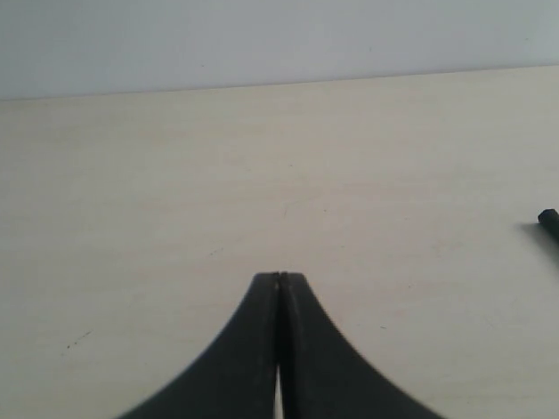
[INFO] measured distance the surface at (525, 345) to the surface at (360, 358): 0.288 meters
[INFO] est. distance the surface at (492, 287) to the surface at (321, 365): 0.323 meters
[INFO] closer to camera (the surface at (358, 206) vs the surface at (492, 287)): the surface at (492, 287)
[INFO] camera-to-surface at (466, 308) distance: 0.338 meters
[INFO] nearer item, the surface at (525, 345) vs the surface at (271, 310): the surface at (271, 310)
[INFO] depth at the surface at (360, 358): 0.079 meters
[INFO] the surface at (321, 365) distance to camera: 0.075 meters
